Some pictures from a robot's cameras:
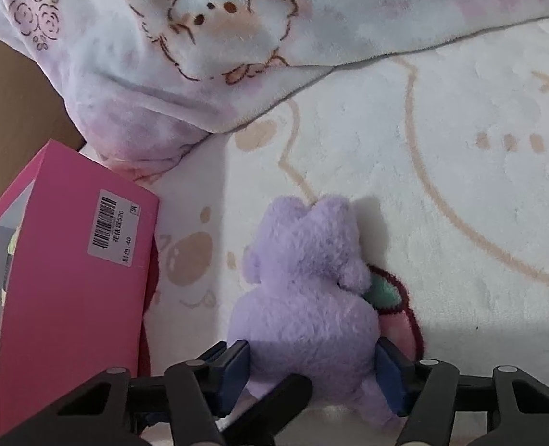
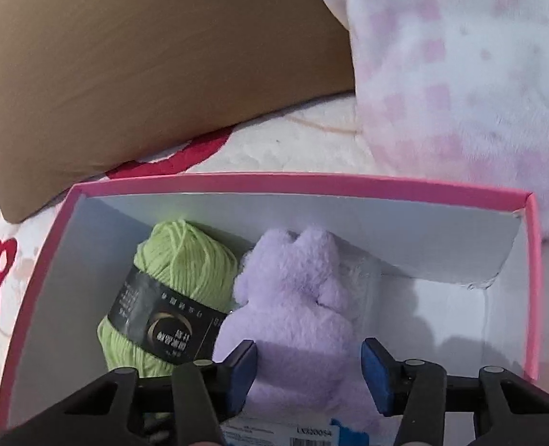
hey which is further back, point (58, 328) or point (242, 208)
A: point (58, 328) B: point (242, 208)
A

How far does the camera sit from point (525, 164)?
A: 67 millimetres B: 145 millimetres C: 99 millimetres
B

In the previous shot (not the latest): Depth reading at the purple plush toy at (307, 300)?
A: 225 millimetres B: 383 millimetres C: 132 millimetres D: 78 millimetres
C

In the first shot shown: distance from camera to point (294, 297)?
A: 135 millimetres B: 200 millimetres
A

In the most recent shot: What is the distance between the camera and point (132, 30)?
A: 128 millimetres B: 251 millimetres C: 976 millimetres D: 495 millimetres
B

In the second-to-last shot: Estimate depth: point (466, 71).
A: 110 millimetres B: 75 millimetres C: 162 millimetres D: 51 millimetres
C

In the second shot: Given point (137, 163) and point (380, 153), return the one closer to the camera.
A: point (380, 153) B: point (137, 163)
A

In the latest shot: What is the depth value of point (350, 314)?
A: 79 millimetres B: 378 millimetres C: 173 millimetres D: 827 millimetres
C

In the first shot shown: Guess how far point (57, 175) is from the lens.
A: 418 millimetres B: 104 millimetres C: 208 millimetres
C

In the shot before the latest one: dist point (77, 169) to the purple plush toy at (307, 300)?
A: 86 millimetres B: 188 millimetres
B

